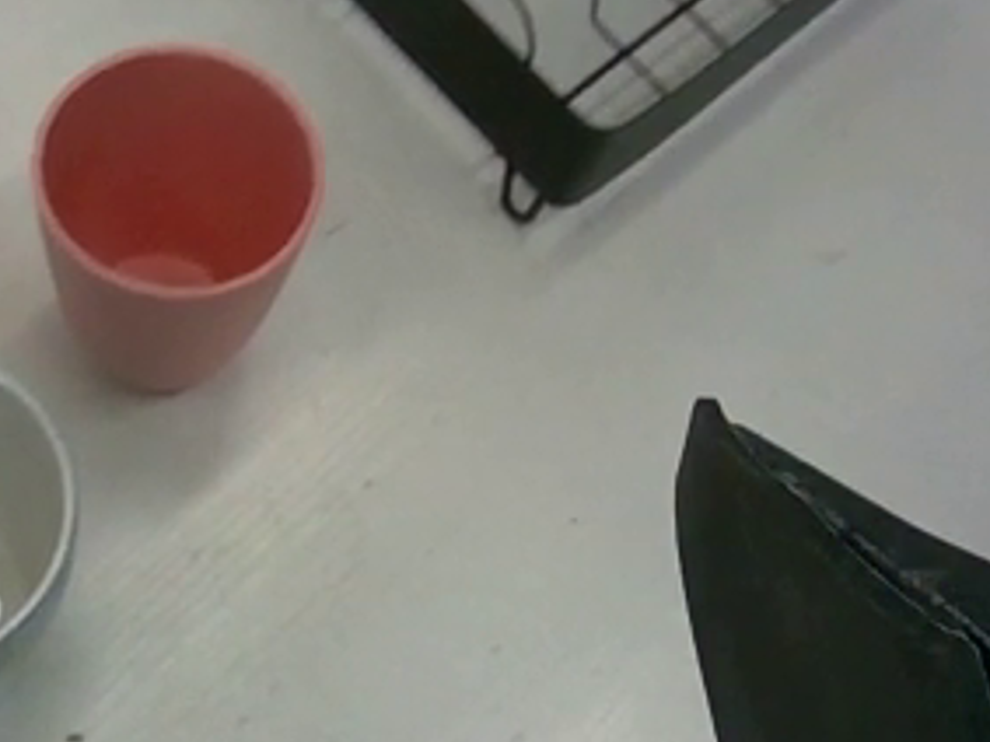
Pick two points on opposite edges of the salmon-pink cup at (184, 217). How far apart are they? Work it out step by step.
Actual size ≈ 9.8 cm
Endpoints: (156, 47), (210, 371)
Apparent size = √((210 − 156)² + (371 − 47)²) = 328 px
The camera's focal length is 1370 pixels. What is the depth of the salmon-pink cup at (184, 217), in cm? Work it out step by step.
Depth = focal length × actual size ÷ apparent size = 1370 × 9.8 ÷ 328 = 40.9 cm
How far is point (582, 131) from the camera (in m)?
0.436
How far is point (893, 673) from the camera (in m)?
0.093
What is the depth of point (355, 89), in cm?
51.1
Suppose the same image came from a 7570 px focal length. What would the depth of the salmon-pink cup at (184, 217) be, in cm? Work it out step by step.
Depth = focal length × actual size ÷ apparent size = 7570 × 9.8 ÷ 328 = 226.2 cm
